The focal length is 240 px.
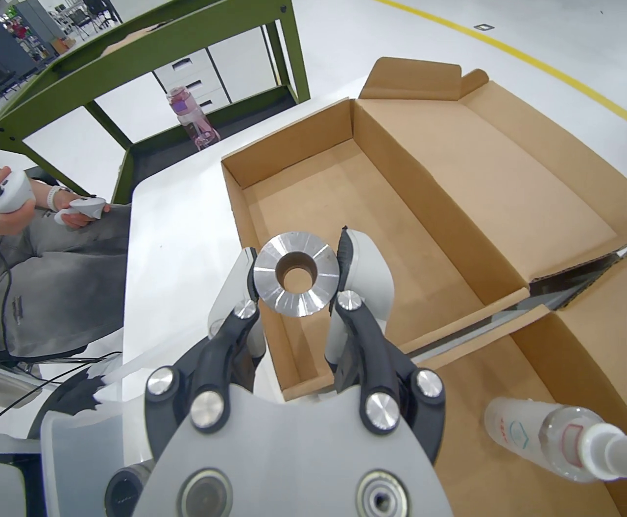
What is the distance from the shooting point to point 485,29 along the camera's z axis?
59.67 inches

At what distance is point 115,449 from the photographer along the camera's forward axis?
0.809 feet

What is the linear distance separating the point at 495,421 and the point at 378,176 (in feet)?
0.96

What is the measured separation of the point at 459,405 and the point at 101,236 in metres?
0.73

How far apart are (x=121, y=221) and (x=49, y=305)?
0.23 metres

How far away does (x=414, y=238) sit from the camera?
275 millimetres

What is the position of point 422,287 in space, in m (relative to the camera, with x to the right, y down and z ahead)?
(0.127, 0.041, 0.249)

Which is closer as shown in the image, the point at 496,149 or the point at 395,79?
the point at 496,149

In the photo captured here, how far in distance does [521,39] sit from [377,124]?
2192 millimetres

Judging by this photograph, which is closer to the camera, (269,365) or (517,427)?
(517,427)

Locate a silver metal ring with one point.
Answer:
(297, 304)

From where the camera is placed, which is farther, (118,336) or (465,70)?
(465,70)

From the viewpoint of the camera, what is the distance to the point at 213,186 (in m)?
0.42

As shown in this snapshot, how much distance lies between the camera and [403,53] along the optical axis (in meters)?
1.57

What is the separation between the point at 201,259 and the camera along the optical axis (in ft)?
1.16

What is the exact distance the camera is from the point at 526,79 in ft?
3.91

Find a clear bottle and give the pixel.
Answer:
[544,440]

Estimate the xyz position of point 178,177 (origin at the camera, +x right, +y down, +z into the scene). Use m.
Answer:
(-0.250, -0.144, 0.460)

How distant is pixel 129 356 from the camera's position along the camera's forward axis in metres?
0.31
